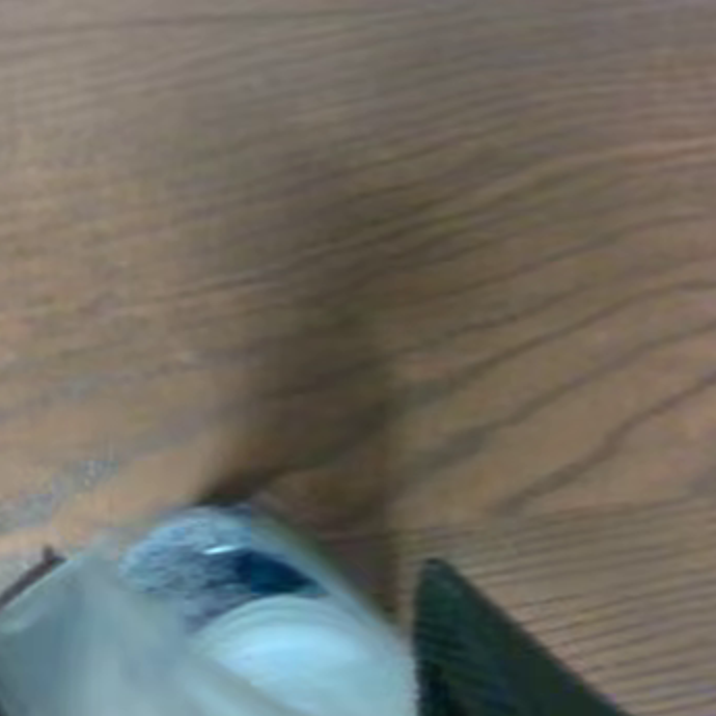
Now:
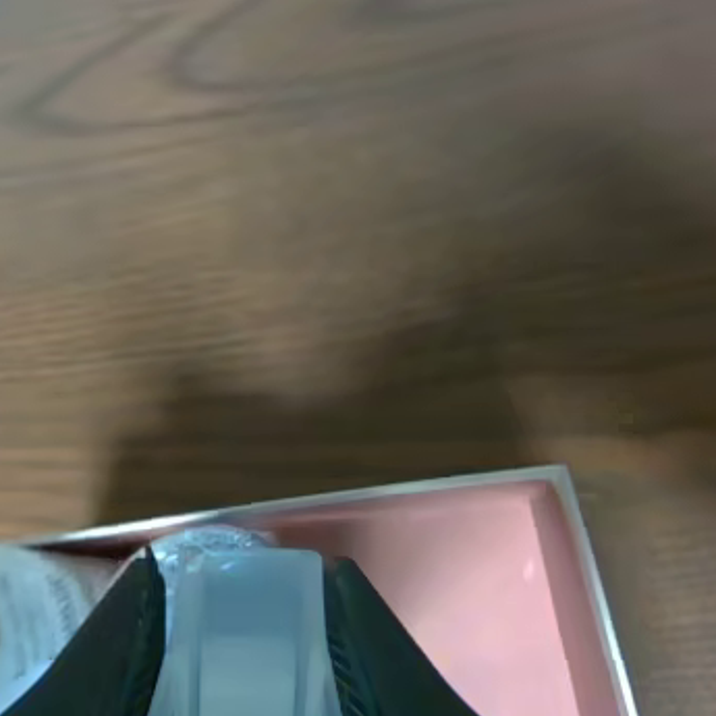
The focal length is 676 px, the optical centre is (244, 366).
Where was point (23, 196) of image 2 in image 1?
out of view
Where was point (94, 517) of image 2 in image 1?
out of view
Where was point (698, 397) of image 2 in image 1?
out of view
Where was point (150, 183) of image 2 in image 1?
out of view
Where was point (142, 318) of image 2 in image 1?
out of view
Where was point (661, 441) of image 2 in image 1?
out of view
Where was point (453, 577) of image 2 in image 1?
out of view
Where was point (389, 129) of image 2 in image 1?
out of view
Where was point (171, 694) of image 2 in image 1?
moved
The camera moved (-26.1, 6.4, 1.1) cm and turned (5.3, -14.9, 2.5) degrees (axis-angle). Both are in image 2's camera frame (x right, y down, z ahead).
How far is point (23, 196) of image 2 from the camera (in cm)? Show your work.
Match in image 1: out of view, so can't triangulate
Depth by eye ≈ 36.3 cm
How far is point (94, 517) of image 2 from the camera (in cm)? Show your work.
Match in image 1: out of view, so can't triangulate
Depth by eye ≈ 30.1 cm
